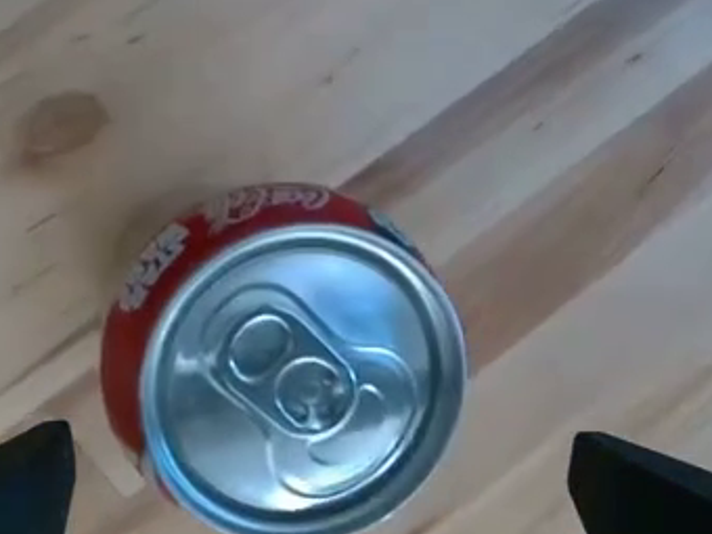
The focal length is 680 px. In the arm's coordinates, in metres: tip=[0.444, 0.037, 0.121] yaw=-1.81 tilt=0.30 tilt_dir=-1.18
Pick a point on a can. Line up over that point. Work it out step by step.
Can: pixel (283, 363)
Spot straight below the gripper: (277, 395)
Gap right in the image ≈ 0.001 m
Gap up in the image ≈ 0.008 m
Image right, in the arm's axes = (cos(yaw), sin(yaw)) = (cos(-1.81), sin(-1.81)) = (-0.237, -0.972)
Image up, in the arm's axes = (-sin(yaw), cos(yaw)) = (0.972, -0.237)
Move = gap right × image right + gap up × image up = 0.001 × (-0.237, -0.972) + 0.008 × (0.972, -0.237) = (0.008, -0.003) m
Target = tip + move = (0.444, 0.037) + (0.008, -0.003) = (0.452, 0.034) m
Length of the move = √(0.008² + (-0.003)²) = 0.009 m
Lined up to begin with (within 0.02 m)? 0.009 < 0.02, so yes
